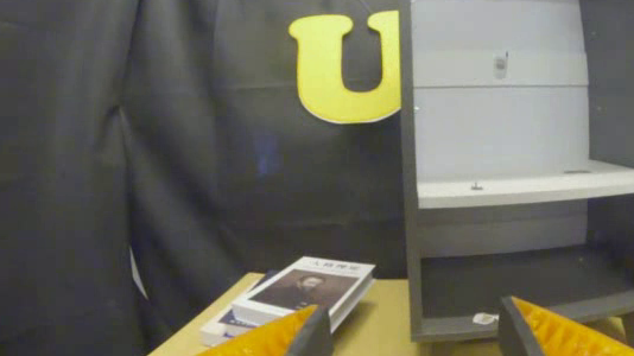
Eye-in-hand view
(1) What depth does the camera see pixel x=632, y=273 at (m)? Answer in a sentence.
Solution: Pixel x=632, y=273 is at a depth of 0.448 m.
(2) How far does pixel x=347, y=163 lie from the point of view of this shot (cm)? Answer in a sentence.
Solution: The depth of pixel x=347, y=163 is 97.7 cm.
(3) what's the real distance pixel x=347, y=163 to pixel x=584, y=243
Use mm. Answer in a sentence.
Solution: In the real scene, pixel x=347, y=163 and pixel x=584, y=243 are separated by 616 mm, point to point.
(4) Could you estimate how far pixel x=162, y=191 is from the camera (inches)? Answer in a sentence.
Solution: The depth of pixel x=162, y=191 is 43.0 in.
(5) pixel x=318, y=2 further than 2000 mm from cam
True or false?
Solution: false
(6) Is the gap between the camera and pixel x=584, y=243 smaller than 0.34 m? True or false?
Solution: false
